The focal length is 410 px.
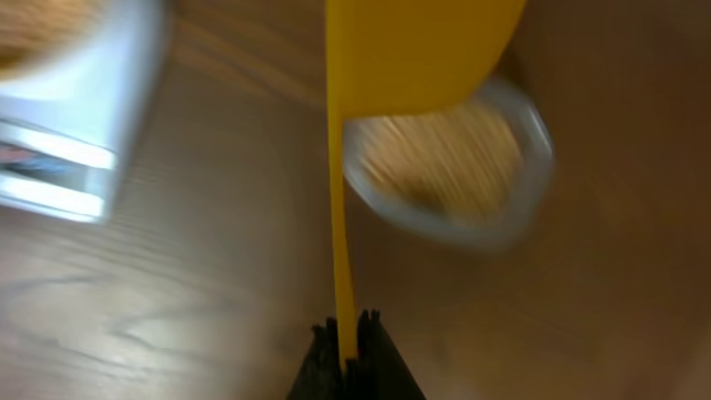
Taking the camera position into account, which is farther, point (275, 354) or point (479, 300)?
point (479, 300)

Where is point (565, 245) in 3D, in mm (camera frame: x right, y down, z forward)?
(235, 51, 471)

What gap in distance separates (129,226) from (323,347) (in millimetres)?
304

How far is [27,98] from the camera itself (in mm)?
268

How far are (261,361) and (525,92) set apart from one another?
0.36m

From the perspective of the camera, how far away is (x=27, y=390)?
328mm

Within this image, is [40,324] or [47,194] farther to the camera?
[40,324]

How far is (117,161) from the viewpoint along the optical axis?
31.3cm

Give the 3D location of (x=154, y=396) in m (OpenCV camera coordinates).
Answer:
(-0.183, 0.179, 0.363)

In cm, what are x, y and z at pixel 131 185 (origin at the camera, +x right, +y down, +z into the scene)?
(-17.8, -1.2, 32.0)

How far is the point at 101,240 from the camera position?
0.32m

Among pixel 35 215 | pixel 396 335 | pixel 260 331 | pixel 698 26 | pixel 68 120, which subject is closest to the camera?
pixel 68 120

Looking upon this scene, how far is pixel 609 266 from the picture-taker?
1.640ft

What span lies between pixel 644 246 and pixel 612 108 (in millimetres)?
182

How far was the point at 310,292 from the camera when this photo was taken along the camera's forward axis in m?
0.39

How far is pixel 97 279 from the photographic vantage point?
0.33 meters

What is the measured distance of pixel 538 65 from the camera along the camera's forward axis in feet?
1.34

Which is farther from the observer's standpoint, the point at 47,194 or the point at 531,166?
the point at 531,166

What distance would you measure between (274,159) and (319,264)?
106 millimetres

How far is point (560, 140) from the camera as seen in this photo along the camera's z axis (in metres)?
0.44

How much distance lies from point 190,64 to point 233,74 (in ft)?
0.11

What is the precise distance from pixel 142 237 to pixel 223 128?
11.2 cm

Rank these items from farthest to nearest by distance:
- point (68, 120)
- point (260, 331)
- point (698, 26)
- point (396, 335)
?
point (698, 26) → point (396, 335) → point (260, 331) → point (68, 120)
